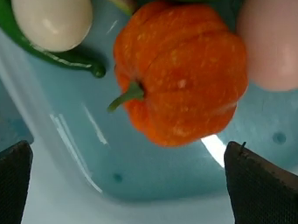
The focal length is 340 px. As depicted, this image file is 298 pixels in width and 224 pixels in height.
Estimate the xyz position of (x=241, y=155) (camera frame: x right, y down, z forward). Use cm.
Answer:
(3.4, 1.5, 12.7)

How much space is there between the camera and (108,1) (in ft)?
0.775

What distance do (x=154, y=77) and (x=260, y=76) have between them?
0.062 meters

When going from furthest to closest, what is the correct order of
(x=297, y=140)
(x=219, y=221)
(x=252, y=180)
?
(x=219, y=221), (x=297, y=140), (x=252, y=180)

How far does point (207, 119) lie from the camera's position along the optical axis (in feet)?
0.589

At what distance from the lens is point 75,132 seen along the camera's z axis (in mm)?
294

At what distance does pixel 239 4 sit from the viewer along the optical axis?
214mm

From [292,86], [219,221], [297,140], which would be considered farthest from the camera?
[219,221]

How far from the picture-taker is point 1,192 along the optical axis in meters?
0.108

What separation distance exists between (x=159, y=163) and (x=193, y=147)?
33 millimetres

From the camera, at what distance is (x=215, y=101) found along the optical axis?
17.6 centimetres

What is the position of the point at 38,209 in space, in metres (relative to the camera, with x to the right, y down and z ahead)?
(-0.111, 0.096, 0.332)

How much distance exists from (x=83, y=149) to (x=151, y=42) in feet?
0.495

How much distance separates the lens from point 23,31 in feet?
0.712

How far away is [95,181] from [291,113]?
0.557 ft

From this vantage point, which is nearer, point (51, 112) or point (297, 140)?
point (297, 140)

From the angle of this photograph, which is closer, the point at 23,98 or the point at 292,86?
the point at 292,86

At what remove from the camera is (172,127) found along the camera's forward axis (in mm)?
179

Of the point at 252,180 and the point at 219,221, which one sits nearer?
the point at 252,180

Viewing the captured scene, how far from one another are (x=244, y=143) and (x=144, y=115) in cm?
10.2

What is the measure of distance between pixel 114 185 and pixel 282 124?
5.70 inches

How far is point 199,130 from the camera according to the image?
0.182 metres

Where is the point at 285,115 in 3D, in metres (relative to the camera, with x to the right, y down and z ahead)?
(0.096, 0.002, 0.247)
